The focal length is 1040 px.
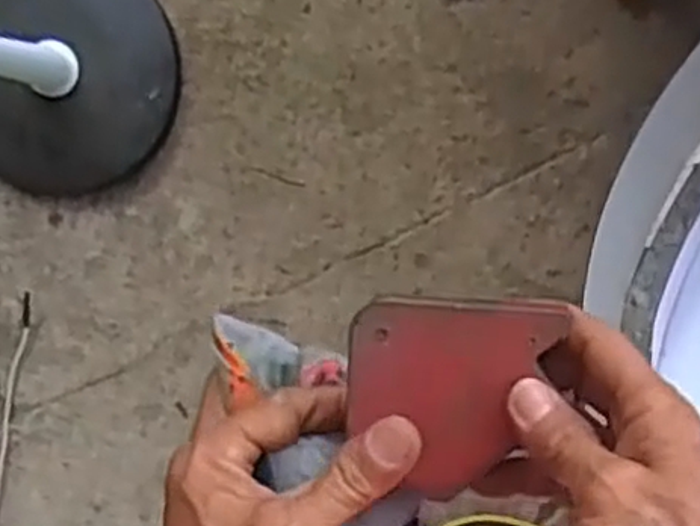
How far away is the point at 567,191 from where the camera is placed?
3.901 ft

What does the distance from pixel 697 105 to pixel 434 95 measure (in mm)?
450

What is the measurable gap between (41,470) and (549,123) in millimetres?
752

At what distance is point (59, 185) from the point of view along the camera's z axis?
4.378 ft

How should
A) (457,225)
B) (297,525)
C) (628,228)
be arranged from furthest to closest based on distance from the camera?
(457,225) → (628,228) → (297,525)

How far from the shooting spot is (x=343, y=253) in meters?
1.249

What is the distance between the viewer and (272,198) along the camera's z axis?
1271 millimetres

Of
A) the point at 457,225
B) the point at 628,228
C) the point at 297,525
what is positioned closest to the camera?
the point at 297,525

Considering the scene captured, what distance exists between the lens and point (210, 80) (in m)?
1.276

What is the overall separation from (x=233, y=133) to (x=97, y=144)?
172 mm

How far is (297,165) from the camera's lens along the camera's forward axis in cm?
126.1

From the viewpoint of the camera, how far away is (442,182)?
1.216m

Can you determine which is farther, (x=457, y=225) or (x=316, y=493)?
(x=457, y=225)

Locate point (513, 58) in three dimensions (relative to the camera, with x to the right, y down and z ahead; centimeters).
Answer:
(18.7, -23.3, 119.6)

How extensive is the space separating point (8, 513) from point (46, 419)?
0.429 ft

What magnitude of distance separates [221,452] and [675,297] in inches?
20.48

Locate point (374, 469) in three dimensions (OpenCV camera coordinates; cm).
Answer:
(0.9, 7.8, 39.1)

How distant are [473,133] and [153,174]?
1.292 ft

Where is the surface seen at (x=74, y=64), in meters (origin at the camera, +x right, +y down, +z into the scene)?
(-0.309, -0.224, 1.260)

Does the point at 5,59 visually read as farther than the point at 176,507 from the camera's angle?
Yes

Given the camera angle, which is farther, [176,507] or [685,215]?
[685,215]

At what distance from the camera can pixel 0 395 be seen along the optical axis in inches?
52.79

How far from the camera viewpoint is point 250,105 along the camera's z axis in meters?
1.267
